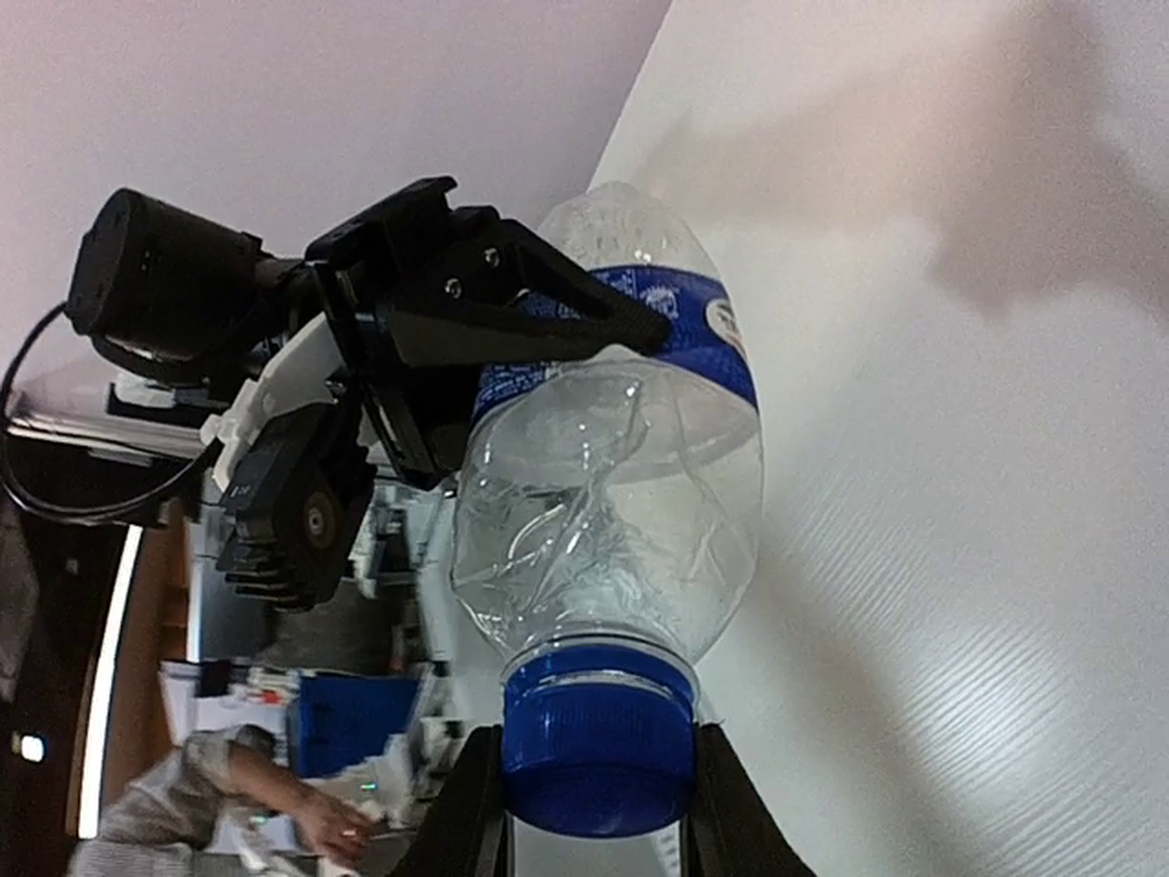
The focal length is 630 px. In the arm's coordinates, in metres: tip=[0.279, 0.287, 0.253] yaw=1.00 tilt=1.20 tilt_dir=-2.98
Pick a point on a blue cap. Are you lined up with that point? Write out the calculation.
Blue cap: pixel (598, 717)
Spot straight below the gripper: (1072, 636)
Gap right in the image ~ 0.013 m, ignoring height (the point only appears left of the landing spot because of the viewpoint)
Gap up in the image ~ 0.009 m, ignoring height (the point only appears below the landing spot because of the viewpoint)
Image right, in the arm's axes = (cos(yaw), sin(yaw)) = (cos(1.00), sin(1.00)) = (0.540, 0.841)
Image up, in the arm's axes = (-sin(yaw), cos(yaw)) = (-0.841, 0.540)
Move = gap right * image right + gap up * image up = 0.013 * (0.540, 0.841) + 0.009 * (-0.841, 0.540) = (-0.001, 0.016) m
New position = tip + move = (0.279, 0.287) + (-0.001, 0.016) = (0.278, 0.303) m
Distance to move = sqrt((-0.001)**2 + 0.016**2) = 0.016 m
Lined up (within 0.02 m)? 0.016 < 0.02, so yes
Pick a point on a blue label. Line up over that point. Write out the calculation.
Blue label: pixel (704, 346)
Spot straight below the gripper: (1072, 636)
Gap right in the image ~ -0.023 m
Gap up in the image ~ 0.097 m
Image right, in the arm's axes = (cos(yaw), sin(yaw)) = (cos(1.00), sin(1.00)) = (0.540, 0.841)
Image up, in the arm's axes = (-sin(yaw), cos(yaw)) = (-0.841, 0.540)
Move = gap right * image right + gap up * image up = -0.023 * (0.540, 0.841) + 0.097 * (-0.841, 0.540) = (-0.094, 0.033) m
New position = tip + move = (0.279, 0.287) + (-0.094, 0.033) = (0.185, 0.320) m
Distance to move = sqrt((-0.094)**2 + 0.033**2) = 0.100 m
Already lined up (within 0.02 m)? 0.100 >= 0.02, so no
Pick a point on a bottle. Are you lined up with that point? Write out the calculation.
Bottle: pixel (610, 483)
Spot straight below the gripper: (1072, 636)
Gap right in the image ~ -0.017 m
Gap up in the image ~ 0.054 m
Image right, in the arm's axes = (cos(yaw), sin(yaw)) = (cos(1.00), sin(1.00)) = (0.540, 0.841)
Image up, in the arm's axes = (-sin(yaw), cos(yaw)) = (-0.841, 0.540)
Move = gap right * image right + gap up * image up = -0.017 * (0.540, 0.841) + 0.054 * (-0.841, 0.540) = (-0.055, 0.015) m
New position = tip + move = (0.279, 0.287) + (-0.055, 0.015) = (0.224, 0.302) m
Distance to move = sqrt((-0.055)**2 + 0.015**2) = 0.057 m
Lined up (within 0.02 m)? 0.057 >= 0.02, so no
